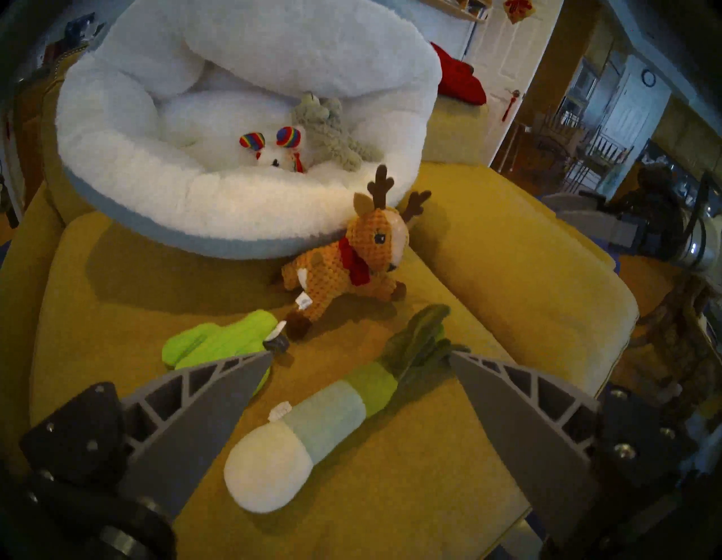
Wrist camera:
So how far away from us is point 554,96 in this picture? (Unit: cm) 255.2 cm
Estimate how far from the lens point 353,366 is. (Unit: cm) 28.0 cm
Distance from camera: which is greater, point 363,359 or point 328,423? point 363,359
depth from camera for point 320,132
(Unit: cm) 34.8 cm
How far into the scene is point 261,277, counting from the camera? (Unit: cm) 34.1 cm
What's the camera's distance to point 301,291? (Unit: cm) 33.9 cm
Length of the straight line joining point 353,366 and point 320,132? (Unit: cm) 29.7 cm
